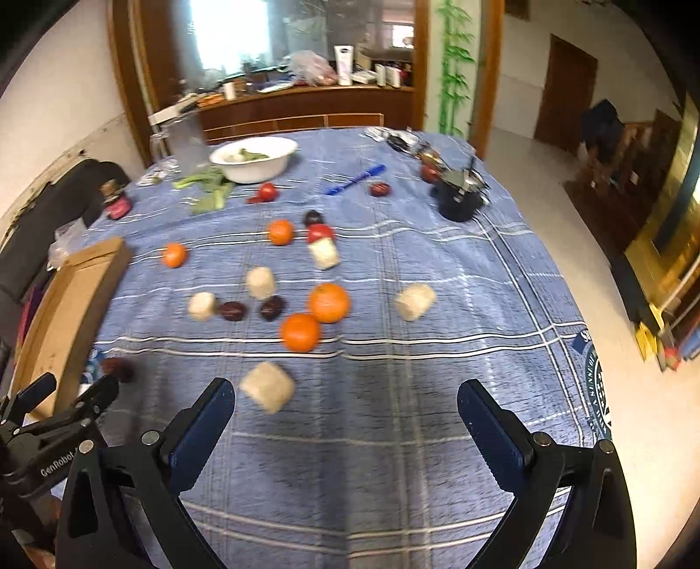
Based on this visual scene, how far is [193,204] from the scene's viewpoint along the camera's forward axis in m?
0.390

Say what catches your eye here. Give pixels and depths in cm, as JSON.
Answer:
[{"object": "pale chunk", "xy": [268, 386], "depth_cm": 17.8}, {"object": "black pot", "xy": [460, 199], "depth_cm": 27.8}, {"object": "blue pen", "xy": [355, 179], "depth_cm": 39.3}]

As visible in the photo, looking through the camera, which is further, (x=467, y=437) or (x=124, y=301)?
(x=124, y=301)

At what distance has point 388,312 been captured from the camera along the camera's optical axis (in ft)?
0.807

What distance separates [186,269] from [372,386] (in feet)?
0.862

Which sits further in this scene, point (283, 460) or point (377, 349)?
point (377, 349)

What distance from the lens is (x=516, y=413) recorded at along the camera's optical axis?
0.563ft

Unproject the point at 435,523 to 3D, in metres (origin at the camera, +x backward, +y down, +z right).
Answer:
(-0.132, 0.155, 0.062)

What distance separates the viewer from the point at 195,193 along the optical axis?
1.363 feet

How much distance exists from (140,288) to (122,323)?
5.6cm

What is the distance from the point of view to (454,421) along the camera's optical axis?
180 millimetres

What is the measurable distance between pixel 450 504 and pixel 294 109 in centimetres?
109.3

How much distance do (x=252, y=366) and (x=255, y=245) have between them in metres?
0.161

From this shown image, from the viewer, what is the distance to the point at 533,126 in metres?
2.812

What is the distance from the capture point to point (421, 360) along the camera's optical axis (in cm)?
21.5

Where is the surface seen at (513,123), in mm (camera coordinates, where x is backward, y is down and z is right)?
(-2910, -2801, 2637)

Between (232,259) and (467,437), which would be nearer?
(467,437)

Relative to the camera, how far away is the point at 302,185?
15.35 inches
